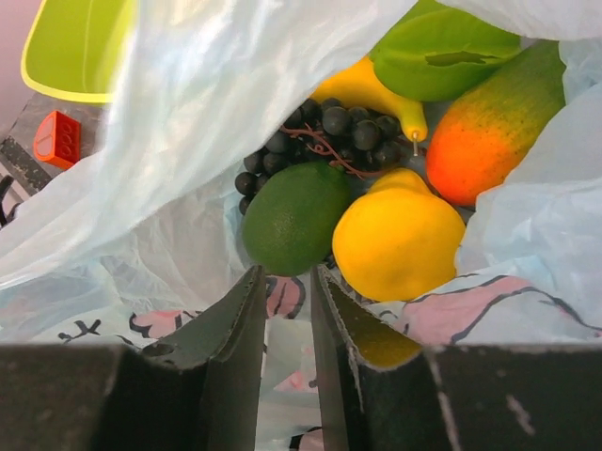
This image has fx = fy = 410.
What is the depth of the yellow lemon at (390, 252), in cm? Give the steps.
Physical size ≈ 7.2 cm
Edges: (354, 289), (442, 200)
Size in pixels = √((442 - 354)² + (289 - 200)²) = 125 px
Depth = focal length · physical size / size in pixels = 410 · 7.2 / 125 = 23.6 cm
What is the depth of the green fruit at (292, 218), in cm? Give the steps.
Physical size ≈ 7.9 cm
Edges: (270, 274), (316, 162)
Size in pixels = √((316 - 270)² + (274 - 162)²) = 121 px
Depth = focal length · physical size / size in pixels = 410 · 7.9 / 121 = 26.8 cm
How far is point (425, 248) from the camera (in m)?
0.219
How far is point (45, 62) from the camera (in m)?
0.442
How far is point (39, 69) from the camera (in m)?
0.434
